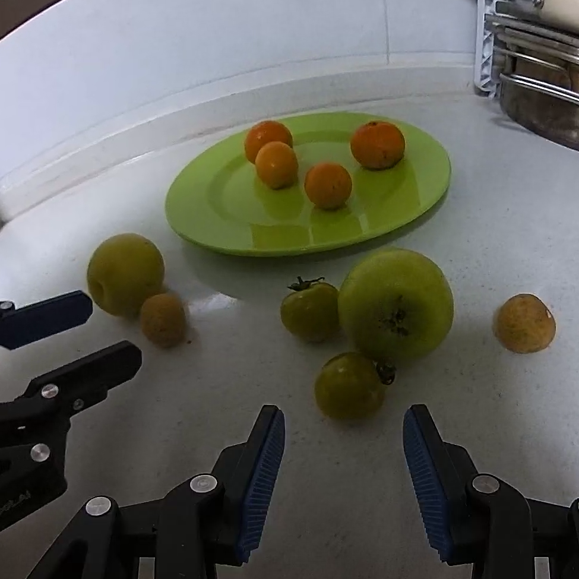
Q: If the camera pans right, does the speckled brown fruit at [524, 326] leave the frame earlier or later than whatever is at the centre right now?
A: later
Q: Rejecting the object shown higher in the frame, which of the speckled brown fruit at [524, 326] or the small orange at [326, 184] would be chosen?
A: the speckled brown fruit
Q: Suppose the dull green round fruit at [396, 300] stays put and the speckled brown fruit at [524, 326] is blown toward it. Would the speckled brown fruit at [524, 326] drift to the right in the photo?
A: no
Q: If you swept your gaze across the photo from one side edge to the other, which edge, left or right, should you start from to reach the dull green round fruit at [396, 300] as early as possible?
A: right
